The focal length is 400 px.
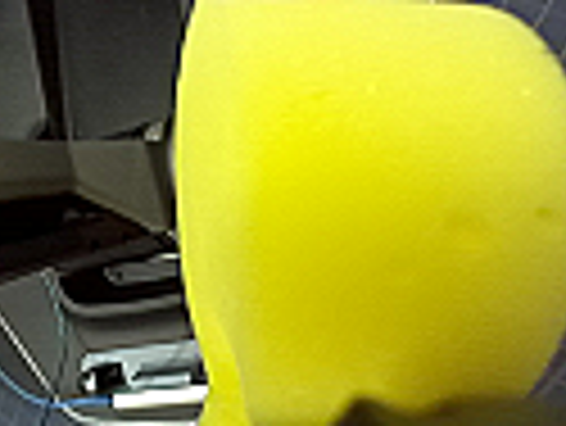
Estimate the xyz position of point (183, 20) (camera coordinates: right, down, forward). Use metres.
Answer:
(-0.113, -0.218, 0.439)

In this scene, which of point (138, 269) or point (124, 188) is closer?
point (124, 188)

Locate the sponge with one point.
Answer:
[378, 215]

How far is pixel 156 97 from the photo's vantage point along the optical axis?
44.1cm

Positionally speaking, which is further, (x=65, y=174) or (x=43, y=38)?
(x=43, y=38)

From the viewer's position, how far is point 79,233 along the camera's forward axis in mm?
244

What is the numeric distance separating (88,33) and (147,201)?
31.4cm

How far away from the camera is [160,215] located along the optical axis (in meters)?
0.293

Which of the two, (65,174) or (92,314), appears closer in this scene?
(65,174)

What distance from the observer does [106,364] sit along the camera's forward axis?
42.8 centimetres

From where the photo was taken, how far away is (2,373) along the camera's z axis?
32.33 inches

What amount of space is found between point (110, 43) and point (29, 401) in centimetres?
81.5

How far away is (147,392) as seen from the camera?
38.5 cm

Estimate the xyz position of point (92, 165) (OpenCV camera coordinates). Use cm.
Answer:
(-12.9, -3.2, 25.6)

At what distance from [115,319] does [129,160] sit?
0.756 ft

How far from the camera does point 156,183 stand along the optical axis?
294mm

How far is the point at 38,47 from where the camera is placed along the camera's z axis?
446 millimetres

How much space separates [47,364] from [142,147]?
334 millimetres
